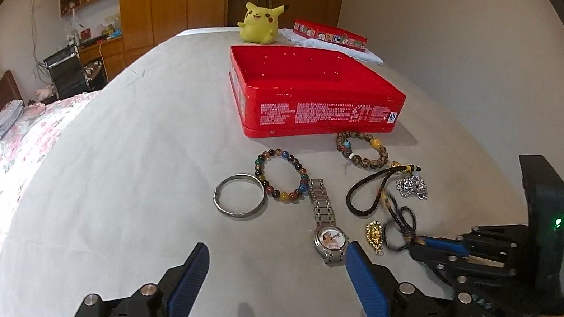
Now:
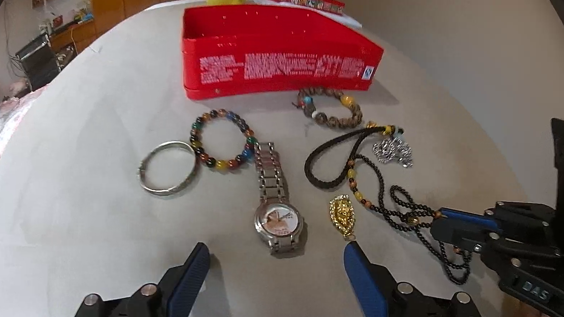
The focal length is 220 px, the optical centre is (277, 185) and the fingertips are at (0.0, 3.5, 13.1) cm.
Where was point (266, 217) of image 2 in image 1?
[322, 236]
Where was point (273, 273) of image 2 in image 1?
[327, 276]
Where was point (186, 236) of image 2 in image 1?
[259, 250]
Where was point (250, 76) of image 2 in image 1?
[299, 121]
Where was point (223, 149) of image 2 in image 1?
[284, 183]
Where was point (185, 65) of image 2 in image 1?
[246, 108]
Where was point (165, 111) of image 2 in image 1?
[227, 145]
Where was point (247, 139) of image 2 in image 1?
[301, 176]
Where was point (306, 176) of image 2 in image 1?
[347, 207]
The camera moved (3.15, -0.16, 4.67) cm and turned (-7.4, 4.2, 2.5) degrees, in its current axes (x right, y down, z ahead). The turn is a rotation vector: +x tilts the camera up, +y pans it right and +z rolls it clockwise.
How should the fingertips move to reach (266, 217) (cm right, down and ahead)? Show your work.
Match in image 1: (322, 236)
Lens distortion: small
Without the rotation = (322, 236) rotated by (7.4, -4.2, -2.5) degrees = (306, 205)
Parallax in x = 306 - 266 = 40 px
Pixels from centre = 306 - 277 = 29 px
Depth = (focal length * move right - pixels from centre * move ahead) / parallax = (220 * 3.15 - 29 * 4.67) / 40 = (693 - 135.43) / 40 = 557.57 / 40 = 13.9 cm
Right of the camera = (x - centre x) * depth / focal length = (266 - 277) * 13.9 / 220 = -0.7 cm
Down from the camera = (y - centre y) * depth / focal length = (217 - 185) * 13.9 / 220 = 2.0 cm
Offset = (right, down, depth) - fingertips = (-0.7, 2.0, 13.9) - (0.0, 3.5, 13.1) = (-0.7, -1.5, 0.8) cm
Between the fingers? maybe
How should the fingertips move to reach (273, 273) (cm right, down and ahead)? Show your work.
Match in image 1: (327, 276)
Lens distortion: too large to triangulate
Estimated depth ~ 11.9 cm
Right of the camera ~ -0.2 cm
Down from the camera ~ 5.0 cm
Offset = (right, down, depth) - fingertips = (-0.2, 5.0, 11.9) - (0.0, 3.5, 13.1) = (-0.2, 1.5, -1.2) cm
Between the fingers? maybe
